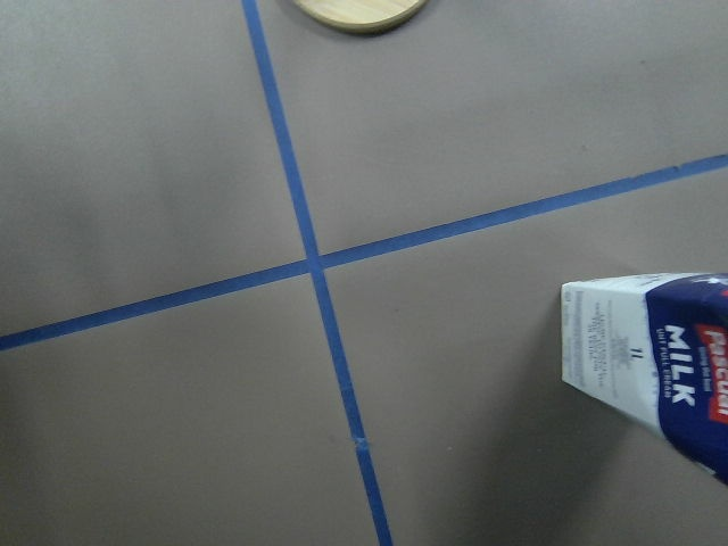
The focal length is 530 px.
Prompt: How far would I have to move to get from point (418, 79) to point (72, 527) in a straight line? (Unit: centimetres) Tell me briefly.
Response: Point (418, 79) and point (72, 527) sit about 41.1 cm from each other.

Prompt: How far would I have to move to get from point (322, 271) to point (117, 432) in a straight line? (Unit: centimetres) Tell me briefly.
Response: Point (322, 271) and point (117, 432) sit about 19.0 cm from each other.

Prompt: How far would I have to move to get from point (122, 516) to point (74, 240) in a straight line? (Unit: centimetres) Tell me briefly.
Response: Point (122, 516) and point (74, 240) sit about 20.5 cm from each other.

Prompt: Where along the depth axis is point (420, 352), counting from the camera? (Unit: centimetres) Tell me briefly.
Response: The depth of point (420, 352) is 38.2 cm.

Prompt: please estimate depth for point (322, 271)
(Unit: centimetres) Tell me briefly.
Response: In camera coordinates, point (322, 271) has a depth of 37.9 cm.

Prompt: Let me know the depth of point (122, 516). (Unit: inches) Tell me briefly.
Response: Point (122, 516) appears at a camera distance of 15.2 in.

